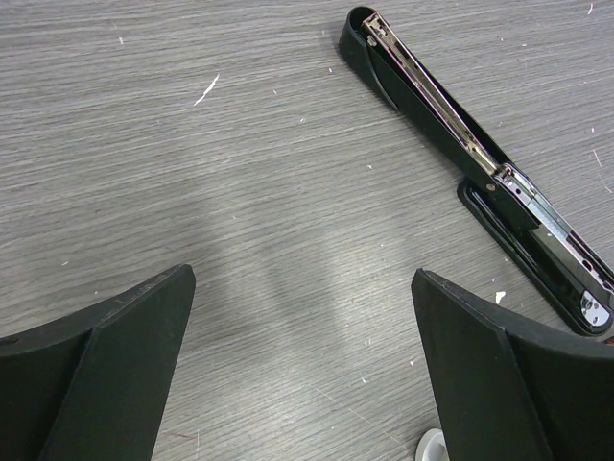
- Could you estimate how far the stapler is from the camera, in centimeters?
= 24.5
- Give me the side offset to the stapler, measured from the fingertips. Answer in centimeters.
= right by 12.7
